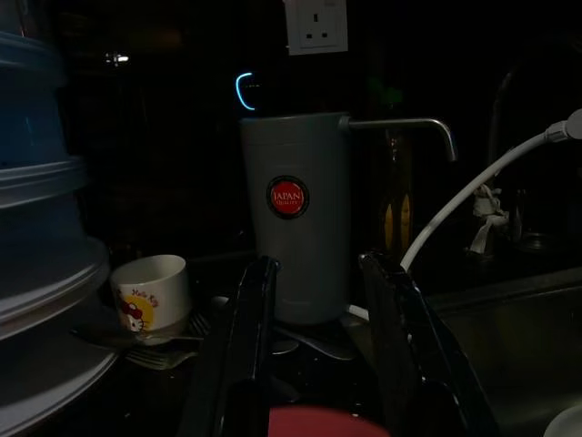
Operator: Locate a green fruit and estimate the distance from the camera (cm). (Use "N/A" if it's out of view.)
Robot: N/A
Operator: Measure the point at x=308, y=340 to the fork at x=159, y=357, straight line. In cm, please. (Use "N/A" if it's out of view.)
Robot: 15.7 cm
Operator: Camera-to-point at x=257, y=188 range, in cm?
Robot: 39.7 cm
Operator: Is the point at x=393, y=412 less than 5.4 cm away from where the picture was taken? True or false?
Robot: False
